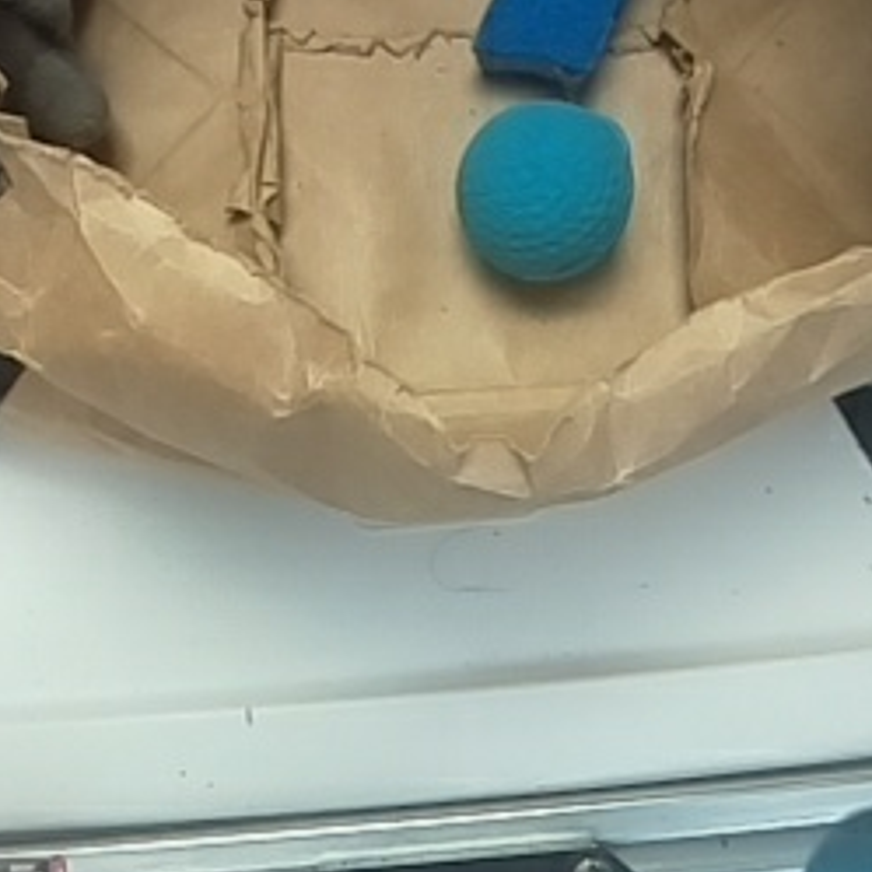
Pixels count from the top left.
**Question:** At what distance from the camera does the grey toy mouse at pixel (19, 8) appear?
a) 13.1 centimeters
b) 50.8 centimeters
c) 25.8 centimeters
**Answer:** c) 25.8 centimeters

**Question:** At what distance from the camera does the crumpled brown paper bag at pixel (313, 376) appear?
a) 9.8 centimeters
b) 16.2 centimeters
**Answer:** b) 16.2 centimeters

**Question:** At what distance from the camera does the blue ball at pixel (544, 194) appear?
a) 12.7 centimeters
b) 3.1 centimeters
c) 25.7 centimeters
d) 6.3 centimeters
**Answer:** c) 25.7 centimeters

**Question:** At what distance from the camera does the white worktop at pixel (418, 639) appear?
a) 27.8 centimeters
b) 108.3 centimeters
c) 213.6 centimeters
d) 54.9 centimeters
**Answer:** a) 27.8 centimeters

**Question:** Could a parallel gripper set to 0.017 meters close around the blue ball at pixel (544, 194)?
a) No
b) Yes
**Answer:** a) No

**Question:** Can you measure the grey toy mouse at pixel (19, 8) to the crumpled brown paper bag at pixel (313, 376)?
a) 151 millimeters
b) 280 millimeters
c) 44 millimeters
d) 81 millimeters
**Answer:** a) 151 millimeters

